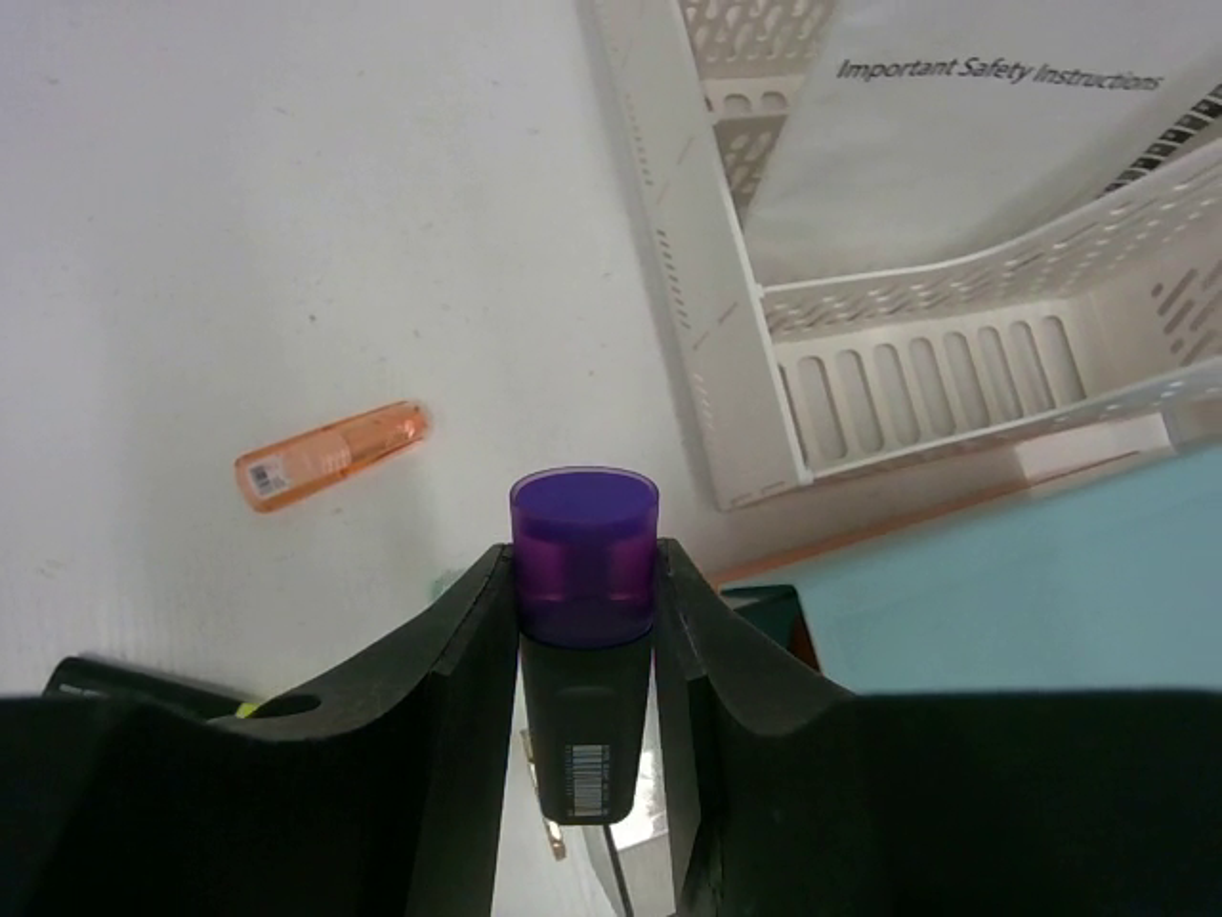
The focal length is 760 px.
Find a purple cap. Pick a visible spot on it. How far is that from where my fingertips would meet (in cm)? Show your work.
Where the fingertips would meet: pixel (588, 561), depth: about 14.9 cm
Purple cap: pixel (583, 520), depth: about 12.9 cm
Forward = object depth - fingertip depth = 12.9 - 14.9 = -2.0 cm
Right of the fingertips: about 0.0 cm
Down from the fingertips: about -1.0 cm
Distance = sqrt(forward^2 + right^2 + down^2) = sqrt((-2.0)^2 + 0.0^2 + (-1.0)^2) = 2.2 cm
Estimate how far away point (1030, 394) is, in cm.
43.5
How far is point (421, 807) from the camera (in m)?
0.066
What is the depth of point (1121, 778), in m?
0.031
